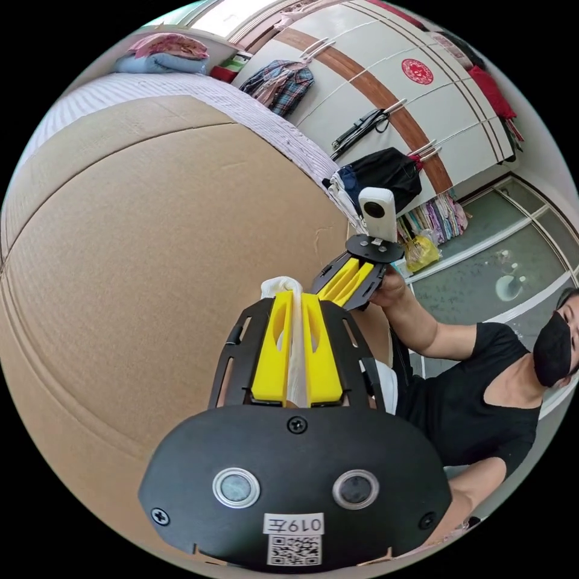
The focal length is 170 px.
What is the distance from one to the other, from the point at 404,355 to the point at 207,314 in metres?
0.870

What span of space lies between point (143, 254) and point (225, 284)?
0.457 feet

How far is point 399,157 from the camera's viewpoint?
1373 millimetres

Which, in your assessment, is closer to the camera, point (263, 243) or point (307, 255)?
point (263, 243)

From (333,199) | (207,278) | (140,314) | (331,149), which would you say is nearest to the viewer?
(140,314)

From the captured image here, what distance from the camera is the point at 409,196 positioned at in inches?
64.41

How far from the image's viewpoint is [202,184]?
0.289 metres

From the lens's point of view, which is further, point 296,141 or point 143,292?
point 296,141

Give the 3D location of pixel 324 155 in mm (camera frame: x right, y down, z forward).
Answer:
(260, -1110, 1079)

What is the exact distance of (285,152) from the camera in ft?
1.963

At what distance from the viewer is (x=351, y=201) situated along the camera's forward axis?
2.753 ft

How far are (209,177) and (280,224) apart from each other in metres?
0.208

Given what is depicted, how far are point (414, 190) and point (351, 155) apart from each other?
0.892 meters

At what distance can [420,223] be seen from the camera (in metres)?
1.997

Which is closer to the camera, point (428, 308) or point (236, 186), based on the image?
point (236, 186)

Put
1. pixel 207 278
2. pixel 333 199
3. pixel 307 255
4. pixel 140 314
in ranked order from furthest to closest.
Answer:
pixel 333 199, pixel 307 255, pixel 207 278, pixel 140 314

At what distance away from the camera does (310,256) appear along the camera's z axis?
43.9 cm

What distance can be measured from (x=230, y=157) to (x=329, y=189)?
1.917 ft

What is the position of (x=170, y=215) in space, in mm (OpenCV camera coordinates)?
(-207, -136, 230)

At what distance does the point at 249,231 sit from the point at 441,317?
2403mm

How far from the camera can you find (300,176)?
597mm

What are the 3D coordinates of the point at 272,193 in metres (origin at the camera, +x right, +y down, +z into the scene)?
(-0.054, -0.287, 0.434)

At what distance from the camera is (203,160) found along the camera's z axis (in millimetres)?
309
